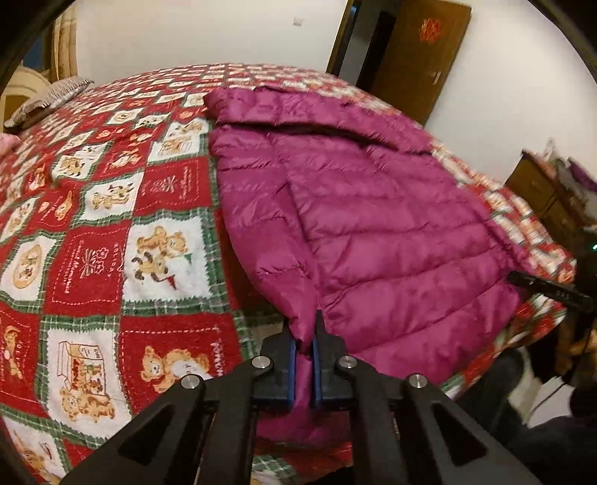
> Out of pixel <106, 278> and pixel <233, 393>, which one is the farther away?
pixel <106, 278>
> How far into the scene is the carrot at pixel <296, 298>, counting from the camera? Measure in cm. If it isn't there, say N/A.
N/A
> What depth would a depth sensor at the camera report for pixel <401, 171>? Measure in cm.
28.3
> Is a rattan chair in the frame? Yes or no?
No.
